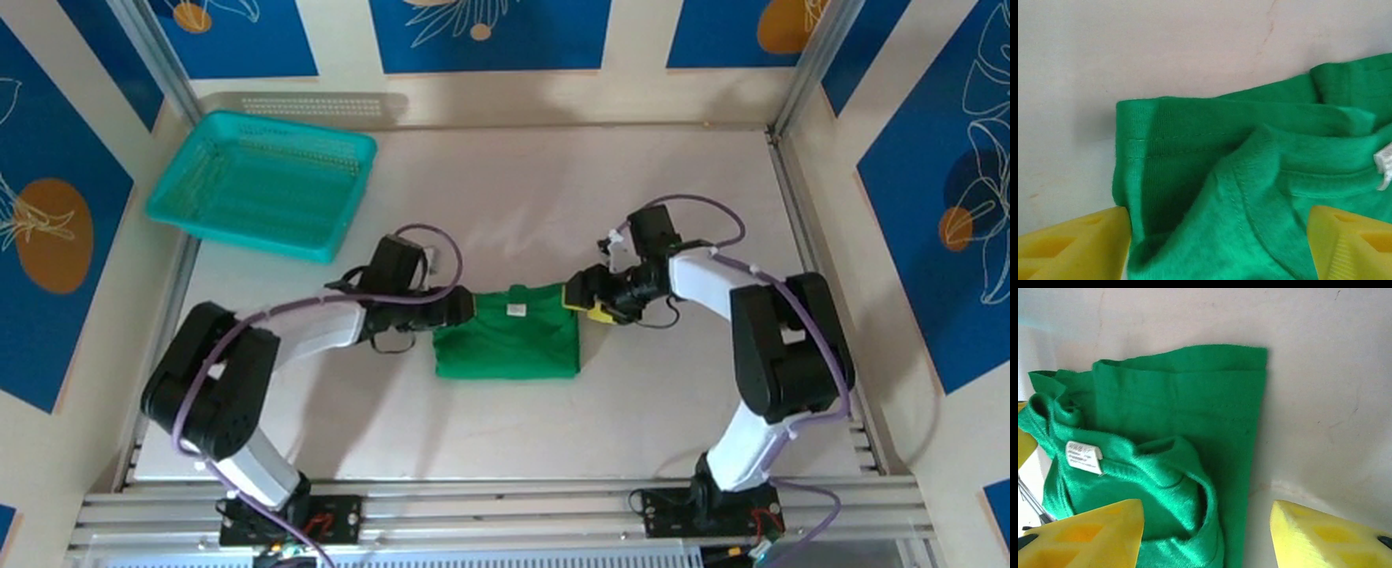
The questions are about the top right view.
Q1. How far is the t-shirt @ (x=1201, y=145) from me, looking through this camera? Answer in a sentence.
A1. The picture puts the t-shirt @ (x=1201, y=145) at a depth of 4 in.

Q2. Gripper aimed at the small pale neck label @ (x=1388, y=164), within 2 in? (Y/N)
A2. N

